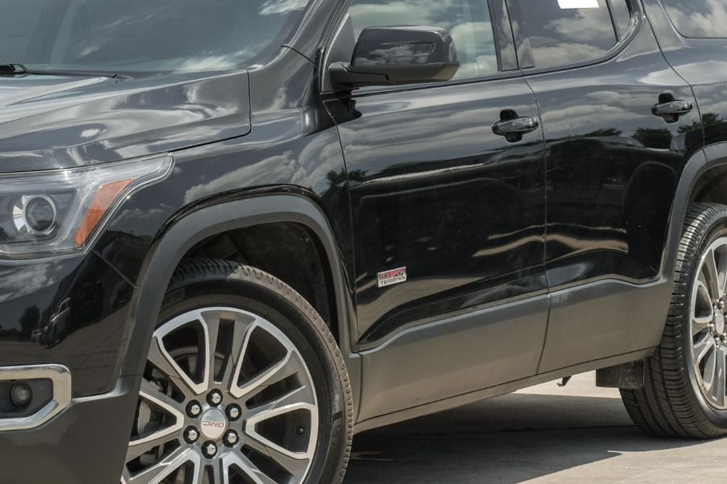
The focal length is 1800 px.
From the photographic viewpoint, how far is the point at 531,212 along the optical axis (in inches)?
228

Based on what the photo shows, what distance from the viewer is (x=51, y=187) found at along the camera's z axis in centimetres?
429

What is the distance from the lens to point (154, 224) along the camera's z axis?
4.43m

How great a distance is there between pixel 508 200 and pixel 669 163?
1081mm

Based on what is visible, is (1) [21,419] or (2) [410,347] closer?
(1) [21,419]

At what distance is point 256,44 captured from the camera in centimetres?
514

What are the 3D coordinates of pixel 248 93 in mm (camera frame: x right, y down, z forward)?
(-312, -403, 4902)

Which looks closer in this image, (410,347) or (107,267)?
(107,267)

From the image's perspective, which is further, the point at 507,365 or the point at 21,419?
the point at 507,365

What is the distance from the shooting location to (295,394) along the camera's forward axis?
4.89 metres

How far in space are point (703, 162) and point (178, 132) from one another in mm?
2738

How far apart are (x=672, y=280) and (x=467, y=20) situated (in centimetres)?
141

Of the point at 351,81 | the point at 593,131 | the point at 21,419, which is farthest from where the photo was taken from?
the point at 593,131

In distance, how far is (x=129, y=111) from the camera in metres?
4.60

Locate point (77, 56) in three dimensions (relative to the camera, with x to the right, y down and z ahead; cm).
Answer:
(-84, -55, 531)

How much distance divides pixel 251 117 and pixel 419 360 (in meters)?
1.00

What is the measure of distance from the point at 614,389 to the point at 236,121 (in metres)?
4.20

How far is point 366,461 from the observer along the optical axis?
6579 millimetres

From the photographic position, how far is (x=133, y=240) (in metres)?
4.38

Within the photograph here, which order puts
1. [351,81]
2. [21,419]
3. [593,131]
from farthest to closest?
1. [593,131]
2. [351,81]
3. [21,419]

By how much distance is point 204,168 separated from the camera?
462 cm

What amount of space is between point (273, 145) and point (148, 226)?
22.2 inches

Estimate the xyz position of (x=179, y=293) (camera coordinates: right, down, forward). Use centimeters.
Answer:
(-47, 13, 456)
